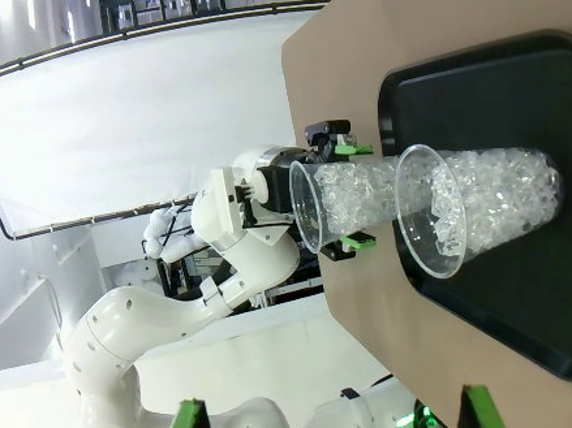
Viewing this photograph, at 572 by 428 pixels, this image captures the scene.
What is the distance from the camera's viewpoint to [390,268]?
64.8 centimetres

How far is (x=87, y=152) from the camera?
7.462ft

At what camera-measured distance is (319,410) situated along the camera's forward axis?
0.847m

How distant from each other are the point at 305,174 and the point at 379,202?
0.078 m

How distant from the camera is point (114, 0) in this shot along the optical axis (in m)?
6.115

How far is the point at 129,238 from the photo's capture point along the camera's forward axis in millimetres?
5493

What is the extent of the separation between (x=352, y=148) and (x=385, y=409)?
581 millimetres

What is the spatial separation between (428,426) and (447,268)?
1.971 ft

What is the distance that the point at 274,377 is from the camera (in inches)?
72.08

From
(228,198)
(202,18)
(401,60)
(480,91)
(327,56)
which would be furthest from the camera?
(202,18)

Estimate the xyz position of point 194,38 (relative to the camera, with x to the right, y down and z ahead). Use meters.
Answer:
(-0.462, -0.898, 2.231)

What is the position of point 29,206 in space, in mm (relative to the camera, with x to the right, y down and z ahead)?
(-1415, -70, 2313)

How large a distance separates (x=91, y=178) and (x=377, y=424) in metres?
2.005

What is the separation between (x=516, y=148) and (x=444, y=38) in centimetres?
15.2

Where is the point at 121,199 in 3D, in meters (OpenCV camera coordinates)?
(-0.864, -0.086, 2.358)

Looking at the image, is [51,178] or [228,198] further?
[51,178]

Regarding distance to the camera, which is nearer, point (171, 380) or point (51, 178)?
point (171, 380)

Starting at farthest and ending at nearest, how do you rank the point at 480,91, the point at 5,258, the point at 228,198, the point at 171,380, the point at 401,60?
the point at 5,258
the point at 171,380
the point at 228,198
the point at 401,60
the point at 480,91

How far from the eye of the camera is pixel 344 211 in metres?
0.429

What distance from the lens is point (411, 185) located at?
1.101ft

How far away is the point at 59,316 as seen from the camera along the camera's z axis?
3835 millimetres

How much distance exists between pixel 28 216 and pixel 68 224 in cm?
24.8
